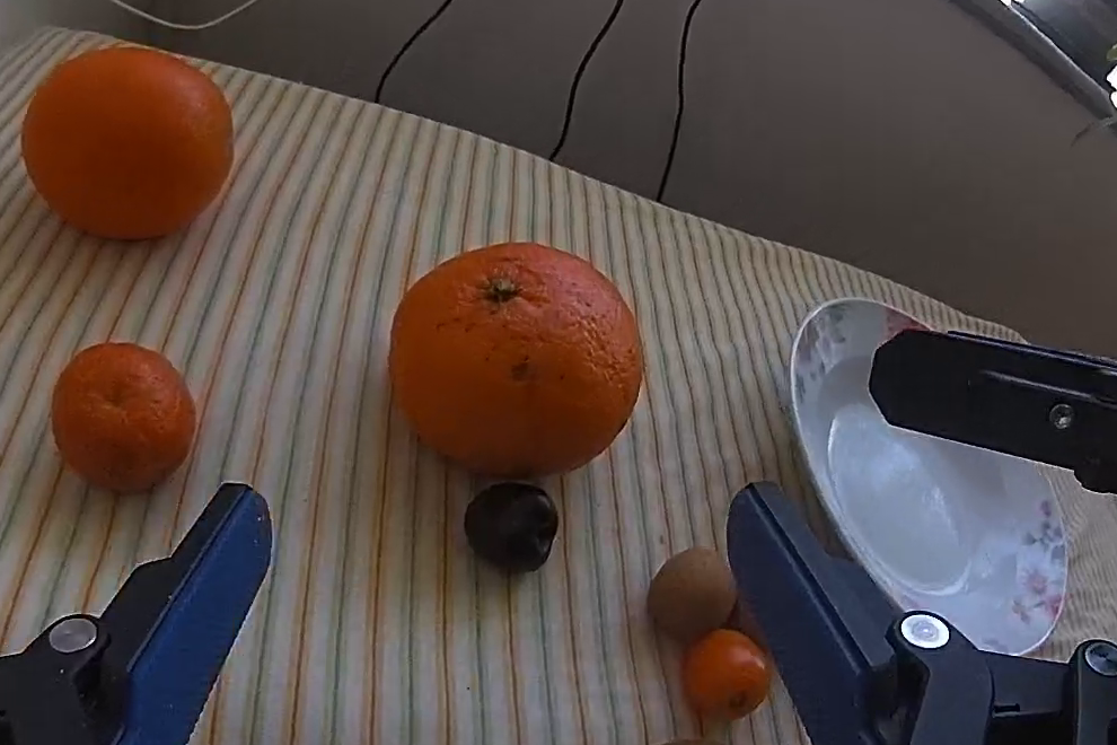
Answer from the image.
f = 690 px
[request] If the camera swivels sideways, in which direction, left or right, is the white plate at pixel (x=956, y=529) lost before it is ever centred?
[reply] Left
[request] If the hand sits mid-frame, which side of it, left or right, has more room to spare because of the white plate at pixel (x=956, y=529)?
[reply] Left
